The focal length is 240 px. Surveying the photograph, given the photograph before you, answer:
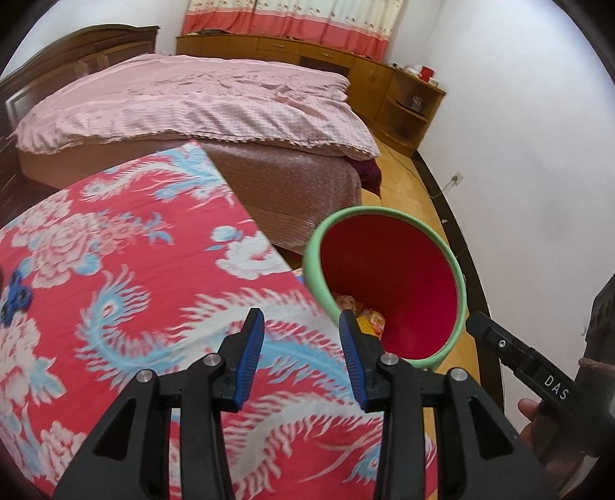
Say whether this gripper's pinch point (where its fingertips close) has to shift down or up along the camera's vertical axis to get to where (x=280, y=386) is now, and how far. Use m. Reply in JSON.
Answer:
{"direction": "down", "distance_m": 0.063}

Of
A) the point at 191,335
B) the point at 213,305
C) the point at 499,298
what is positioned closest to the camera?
the point at 191,335

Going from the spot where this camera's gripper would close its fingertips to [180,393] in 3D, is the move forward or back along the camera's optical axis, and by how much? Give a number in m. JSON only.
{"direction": "back", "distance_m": 0.068}

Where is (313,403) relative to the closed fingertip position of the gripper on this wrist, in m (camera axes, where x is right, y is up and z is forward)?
(0.006, -0.076, 0.020)

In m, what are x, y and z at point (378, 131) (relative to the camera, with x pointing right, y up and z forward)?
(0.761, 1.271, 2.130)

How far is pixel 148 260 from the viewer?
0.191 meters

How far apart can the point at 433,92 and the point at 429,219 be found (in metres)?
1.352

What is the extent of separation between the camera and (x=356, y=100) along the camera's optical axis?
222.4 centimetres

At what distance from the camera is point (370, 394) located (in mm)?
65

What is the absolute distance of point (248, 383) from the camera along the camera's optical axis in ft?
0.255

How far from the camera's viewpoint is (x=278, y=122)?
0.567m

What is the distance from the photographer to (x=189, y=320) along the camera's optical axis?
0.556 ft

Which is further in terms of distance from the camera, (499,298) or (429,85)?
(429,85)

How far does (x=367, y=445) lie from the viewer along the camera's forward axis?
0.133 metres

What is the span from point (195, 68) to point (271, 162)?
1325mm

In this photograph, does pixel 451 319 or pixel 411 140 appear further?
pixel 411 140

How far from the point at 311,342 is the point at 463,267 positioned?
130.1cm

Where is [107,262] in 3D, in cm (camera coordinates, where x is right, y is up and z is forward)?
(-19.8, -0.7, 17.6)

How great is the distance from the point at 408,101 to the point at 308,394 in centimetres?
260.2

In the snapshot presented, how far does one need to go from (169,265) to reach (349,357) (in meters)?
0.181

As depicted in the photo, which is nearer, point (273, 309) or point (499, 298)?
point (273, 309)

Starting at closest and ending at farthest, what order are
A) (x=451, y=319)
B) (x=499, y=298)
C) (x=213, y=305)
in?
(x=213, y=305)
(x=451, y=319)
(x=499, y=298)

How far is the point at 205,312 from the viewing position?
178 millimetres

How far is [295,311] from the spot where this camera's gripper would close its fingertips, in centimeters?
6.8

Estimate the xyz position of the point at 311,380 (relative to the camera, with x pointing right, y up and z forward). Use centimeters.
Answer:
(0.5, -9.6, 16.2)

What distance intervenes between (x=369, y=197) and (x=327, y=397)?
1.341 meters

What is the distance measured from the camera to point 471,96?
111.8 cm
